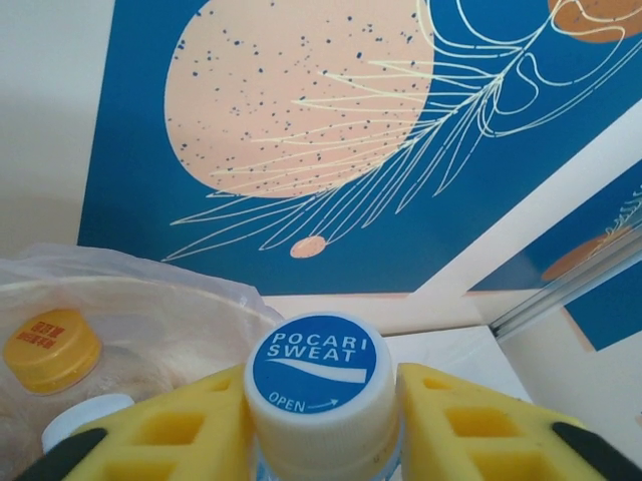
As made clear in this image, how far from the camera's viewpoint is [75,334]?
6.31 inches

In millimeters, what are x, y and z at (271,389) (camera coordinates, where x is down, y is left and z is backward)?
(28, 9, -74)

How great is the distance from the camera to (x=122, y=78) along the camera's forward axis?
19.7 centimetres

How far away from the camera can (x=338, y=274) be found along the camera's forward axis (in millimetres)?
442

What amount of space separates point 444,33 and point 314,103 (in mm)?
89

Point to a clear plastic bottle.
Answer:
(321, 376)

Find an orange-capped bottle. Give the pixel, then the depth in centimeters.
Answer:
[50, 349], 15.5 centimeters

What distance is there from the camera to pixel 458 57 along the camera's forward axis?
0.254 metres

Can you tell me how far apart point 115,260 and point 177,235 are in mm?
130

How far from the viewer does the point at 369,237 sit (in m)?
0.401

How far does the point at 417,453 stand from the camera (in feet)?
0.227

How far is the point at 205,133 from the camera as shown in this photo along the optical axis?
0.784 feet

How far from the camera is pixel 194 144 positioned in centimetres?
24.2

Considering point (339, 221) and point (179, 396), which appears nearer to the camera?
point (179, 396)

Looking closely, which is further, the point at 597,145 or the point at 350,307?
the point at 350,307

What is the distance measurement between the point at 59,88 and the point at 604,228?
711mm

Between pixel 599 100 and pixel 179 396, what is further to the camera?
pixel 599 100

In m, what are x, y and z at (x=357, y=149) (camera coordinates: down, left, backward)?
(-0.067, -0.027, -0.293)

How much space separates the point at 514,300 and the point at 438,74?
0.639m
